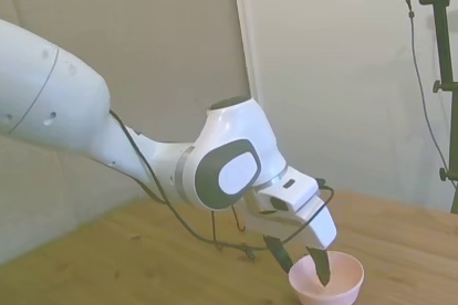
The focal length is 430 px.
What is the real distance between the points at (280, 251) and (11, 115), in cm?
49.9
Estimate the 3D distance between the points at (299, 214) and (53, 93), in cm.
36.6
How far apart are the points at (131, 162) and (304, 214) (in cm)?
26.0
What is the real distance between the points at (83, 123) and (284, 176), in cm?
31.3
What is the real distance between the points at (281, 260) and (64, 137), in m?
0.46
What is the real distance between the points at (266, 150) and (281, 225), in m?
0.14
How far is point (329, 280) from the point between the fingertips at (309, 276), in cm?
4.8
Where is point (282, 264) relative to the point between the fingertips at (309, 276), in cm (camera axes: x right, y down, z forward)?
-4.6, -1.5, 1.9
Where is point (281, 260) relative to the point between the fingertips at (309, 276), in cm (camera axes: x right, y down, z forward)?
-4.8, -2.4, 1.4
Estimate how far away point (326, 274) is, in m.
0.72
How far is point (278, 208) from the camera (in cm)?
64.9
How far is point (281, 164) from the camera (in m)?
0.67
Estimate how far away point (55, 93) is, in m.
0.43
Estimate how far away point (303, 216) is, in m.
0.63
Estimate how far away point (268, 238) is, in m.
0.77
